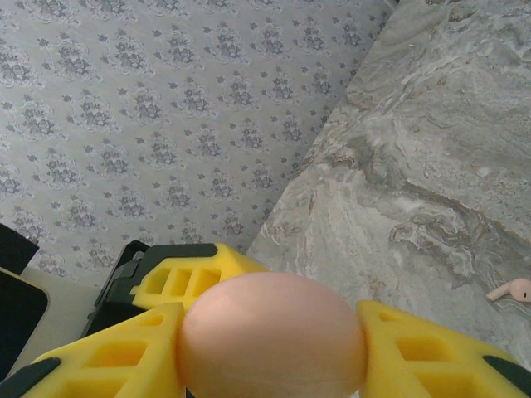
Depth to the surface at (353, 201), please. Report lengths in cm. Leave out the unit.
44.6

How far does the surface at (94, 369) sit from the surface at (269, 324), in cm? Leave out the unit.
3.5

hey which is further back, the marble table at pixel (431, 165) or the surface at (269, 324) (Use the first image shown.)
marble table at pixel (431, 165)

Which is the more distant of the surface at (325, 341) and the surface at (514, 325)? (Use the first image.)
surface at (514, 325)

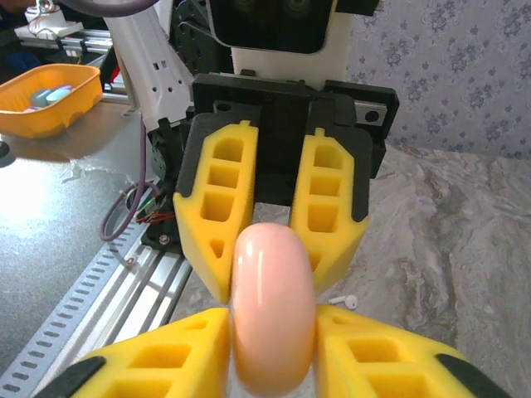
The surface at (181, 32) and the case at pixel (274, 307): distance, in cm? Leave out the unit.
39.6

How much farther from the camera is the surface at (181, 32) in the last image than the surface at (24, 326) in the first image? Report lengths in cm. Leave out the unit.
26.4

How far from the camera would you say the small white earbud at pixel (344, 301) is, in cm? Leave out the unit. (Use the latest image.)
38.5

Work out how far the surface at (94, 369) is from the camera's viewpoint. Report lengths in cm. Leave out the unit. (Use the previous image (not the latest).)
6.0

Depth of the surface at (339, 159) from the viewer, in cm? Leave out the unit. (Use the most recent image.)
12.4

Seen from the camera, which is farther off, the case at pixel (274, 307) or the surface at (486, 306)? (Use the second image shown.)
surface at (486, 306)

